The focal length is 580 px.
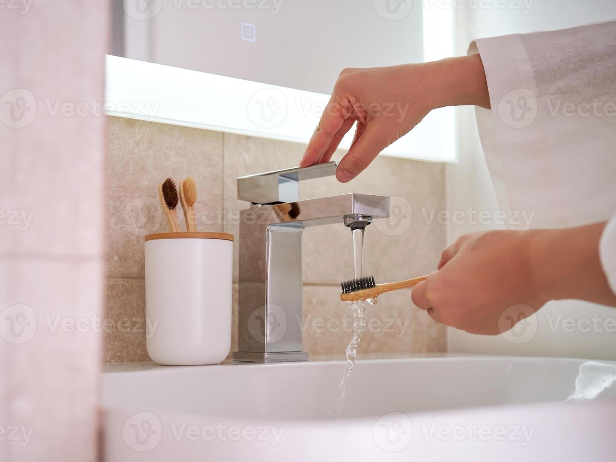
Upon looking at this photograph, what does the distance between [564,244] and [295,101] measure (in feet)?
1.80

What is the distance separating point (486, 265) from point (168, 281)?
0.34 metres

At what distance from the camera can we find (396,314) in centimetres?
91

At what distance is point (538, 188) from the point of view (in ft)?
1.87

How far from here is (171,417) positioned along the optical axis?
32 cm

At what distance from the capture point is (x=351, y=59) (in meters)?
0.87

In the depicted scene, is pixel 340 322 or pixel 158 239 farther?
pixel 340 322

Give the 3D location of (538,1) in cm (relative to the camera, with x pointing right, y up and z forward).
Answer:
(34, 34, 87)

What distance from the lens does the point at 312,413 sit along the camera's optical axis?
2.03 feet

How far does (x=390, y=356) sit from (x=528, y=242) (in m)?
0.47

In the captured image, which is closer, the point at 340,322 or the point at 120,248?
the point at 120,248

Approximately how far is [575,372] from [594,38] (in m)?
0.37

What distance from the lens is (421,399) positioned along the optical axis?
687mm

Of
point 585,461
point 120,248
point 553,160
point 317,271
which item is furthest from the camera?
point 317,271

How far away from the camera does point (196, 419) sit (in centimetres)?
31

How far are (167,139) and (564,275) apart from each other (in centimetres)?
53

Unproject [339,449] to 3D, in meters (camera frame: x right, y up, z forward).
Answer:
(0.02, -0.11, 0.29)

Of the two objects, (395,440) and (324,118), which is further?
(324,118)

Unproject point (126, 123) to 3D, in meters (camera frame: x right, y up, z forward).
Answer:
(-0.22, 0.13, 0.70)

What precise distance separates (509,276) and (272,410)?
0.31 metres

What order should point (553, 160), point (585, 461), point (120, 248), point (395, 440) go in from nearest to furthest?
point (395, 440), point (585, 461), point (553, 160), point (120, 248)

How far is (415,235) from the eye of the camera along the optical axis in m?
0.94

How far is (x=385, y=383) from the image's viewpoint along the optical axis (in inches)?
27.0
